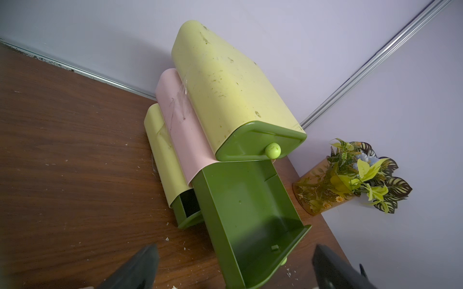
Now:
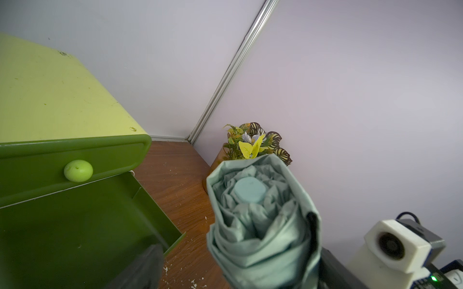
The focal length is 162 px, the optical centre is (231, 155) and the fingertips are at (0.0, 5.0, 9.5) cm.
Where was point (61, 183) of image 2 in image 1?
[258, 156]
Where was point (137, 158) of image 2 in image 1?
[290, 150]
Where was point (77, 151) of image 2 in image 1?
[272, 135]
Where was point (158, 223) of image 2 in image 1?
[281, 209]
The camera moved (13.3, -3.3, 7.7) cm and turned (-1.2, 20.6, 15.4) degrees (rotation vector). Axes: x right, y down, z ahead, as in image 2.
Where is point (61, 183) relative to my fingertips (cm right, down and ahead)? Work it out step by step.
Same point in image 1: (258, 156)
Lens distortion: small
With the camera's turn undone = (258, 156) rotated by (1.2, -20.6, -15.4) degrees = (199, 153)
Shift in x = 199 - 61 = 138 px
Pixels from centre = 199 - 231 = -32 px
Depth = (focal length * move right - pixels from centre * move ahead) / shift = (162 * 13.3 - (-32) * 7.7) / 138 = (2154.6 - (-246.4)) / 138 = 2401 / 138 = 17.4 cm
Right of the camera: about -18.3 cm
Down from the camera: about 2.8 cm
From the fingertips = (right, down, depth) - fingertips = (-18.3, 2.8, 17.4) - (0.0, 5.0, 9.5) = (-18.3, -2.2, 7.9) cm
If I closed now, would that point be between the fingertips? no
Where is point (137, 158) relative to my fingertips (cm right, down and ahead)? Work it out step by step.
Same point in image 1: (290, 150)
Lens distortion: small
With the camera's turn undone = (290, 150) rotated by (1.2, -20.6, -15.4) degrees = (226, 140)
Shift in x = 226 - 137 = 89 px
Pixels from centre = 226 - 231 = -5 px
Depth = (focal length * move right - pixels from centre * move ahead) / shift = (162 * 13.3 - (-5) * 7.7) / 89 = (2154.6 - (-38.5)) / 89 = 2193.1 / 89 = 24.6 cm
Right of the camera = (x - centre x) * depth / focal length = (137 - 231) * 24.6 / 162 = -14.3 cm
Down from the camera = (y - centre y) * depth / focal length = (158 - 155) * 24.6 / 162 = 0.5 cm
From the fingertips = (right, down, depth) - fingertips = (-14.3, 0.5, 24.6) - (0.0, 5.0, 9.5) = (-14.3, -4.5, 15.1) cm
If I closed now, would that point be between the fingertips? no
